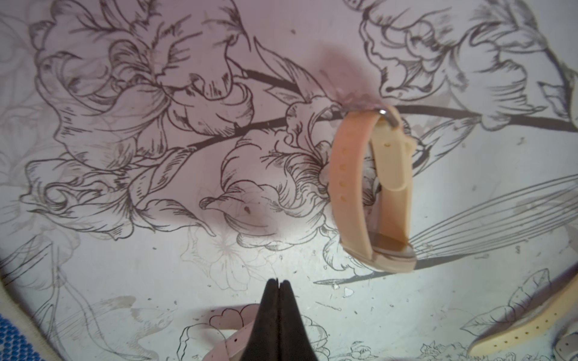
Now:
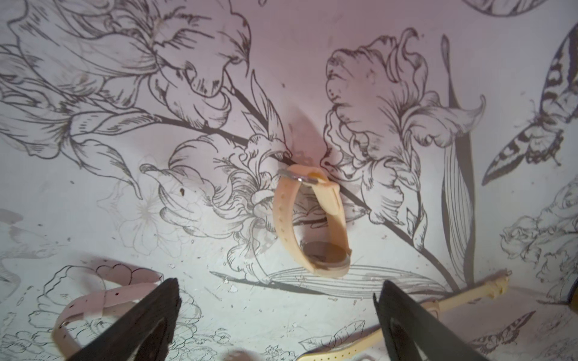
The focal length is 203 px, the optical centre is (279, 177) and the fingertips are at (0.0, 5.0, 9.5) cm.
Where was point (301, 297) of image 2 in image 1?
[436, 270]
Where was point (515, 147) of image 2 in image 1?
out of view
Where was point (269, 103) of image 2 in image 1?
[288, 62]
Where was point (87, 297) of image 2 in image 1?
[212, 352]
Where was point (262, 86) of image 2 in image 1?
[272, 48]
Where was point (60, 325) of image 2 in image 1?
out of view
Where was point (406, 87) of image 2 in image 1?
out of view
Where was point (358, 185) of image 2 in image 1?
[445, 92]
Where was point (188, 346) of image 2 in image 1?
out of view
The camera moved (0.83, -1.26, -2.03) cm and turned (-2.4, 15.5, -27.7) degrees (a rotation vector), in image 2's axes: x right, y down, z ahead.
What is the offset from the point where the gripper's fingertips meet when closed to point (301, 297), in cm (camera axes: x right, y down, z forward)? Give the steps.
Same point in image 1: (436, 270)
Lens distortion: small, but non-square pixels can throw off triangulation
Estimated depth ≈ 16.9 cm
Right of the camera ≈ 1.8 cm
Down from the camera ≈ 9.4 cm
Offset = (right, down, depth) − fingertips = (1.8, 9.4, 16.9) − (0.0, 5.0, 9.5) = (1.8, 4.4, 7.4) cm
Between the fingers? no
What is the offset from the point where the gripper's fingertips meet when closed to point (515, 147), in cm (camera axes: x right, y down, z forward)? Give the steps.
Same point in image 1: out of view, so can't triangulate
Estimated depth ≈ 14.5 cm
Right of the camera = (x − centre x) × depth / focal length = (515 − 279) × 14.5 / 203 = 16.9 cm
Down from the camera = (y − centre y) × depth / focal length = (147 − 177) × 14.5 / 203 = -2.1 cm
Offset = (right, down, depth) − fingertips = (16.9, -2.1, 14.5) − (0.0, 5.0, 9.5) = (16.9, -7.1, 5.0) cm
Between the fingers? no
